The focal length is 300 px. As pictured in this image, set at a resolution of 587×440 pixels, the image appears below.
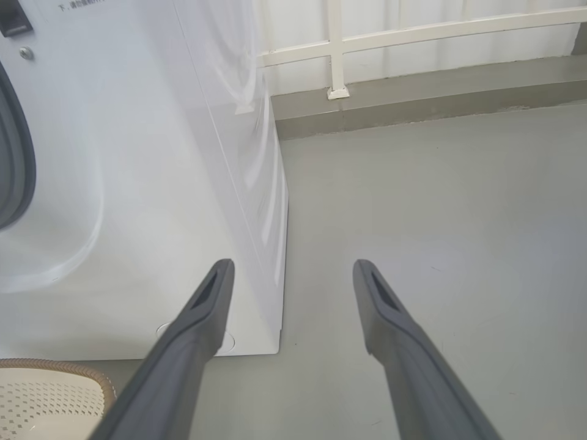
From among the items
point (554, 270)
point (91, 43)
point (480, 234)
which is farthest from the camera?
point (480, 234)

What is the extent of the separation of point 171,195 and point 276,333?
26.1cm

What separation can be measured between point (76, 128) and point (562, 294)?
1.980ft

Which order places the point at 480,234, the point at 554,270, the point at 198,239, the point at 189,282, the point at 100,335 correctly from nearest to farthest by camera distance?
1. the point at 198,239
2. the point at 189,282
3. the point at 100,335
4. the point at 554,270
5. the point at 480,234

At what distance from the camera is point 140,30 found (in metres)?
0.154

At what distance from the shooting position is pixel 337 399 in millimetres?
364

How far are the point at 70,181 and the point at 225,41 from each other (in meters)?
0.189

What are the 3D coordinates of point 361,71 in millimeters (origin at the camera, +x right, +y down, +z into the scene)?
(213, -468, 947)

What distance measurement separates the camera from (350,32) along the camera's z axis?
2.686ft

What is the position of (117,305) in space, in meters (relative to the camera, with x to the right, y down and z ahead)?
(-0.200, 0.097, 0.332)

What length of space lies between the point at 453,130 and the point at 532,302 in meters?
0.533

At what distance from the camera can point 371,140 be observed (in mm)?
836

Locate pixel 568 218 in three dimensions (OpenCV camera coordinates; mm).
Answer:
(482, -3, 527)

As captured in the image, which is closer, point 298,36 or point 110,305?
point 110,305

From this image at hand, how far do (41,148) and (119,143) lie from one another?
0.272ft

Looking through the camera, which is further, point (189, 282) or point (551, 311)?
point (551, 311)

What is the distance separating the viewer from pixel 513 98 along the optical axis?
0.831 m

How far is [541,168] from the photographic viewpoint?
0.643 m

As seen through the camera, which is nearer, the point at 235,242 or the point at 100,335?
the point at 235,242

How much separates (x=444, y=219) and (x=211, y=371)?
48.5 cm

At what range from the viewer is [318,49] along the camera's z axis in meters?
0.817

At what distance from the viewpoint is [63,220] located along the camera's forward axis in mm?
271

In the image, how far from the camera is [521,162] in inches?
26.24
